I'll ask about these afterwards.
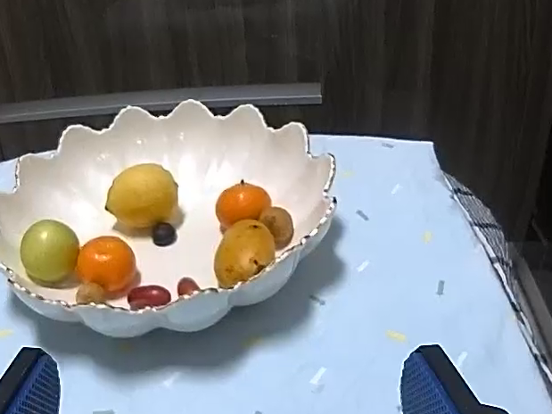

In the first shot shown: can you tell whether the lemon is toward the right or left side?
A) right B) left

B

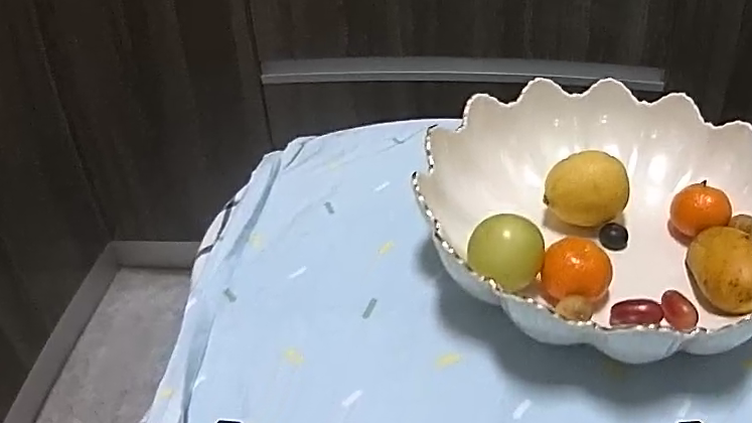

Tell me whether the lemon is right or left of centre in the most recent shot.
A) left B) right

B

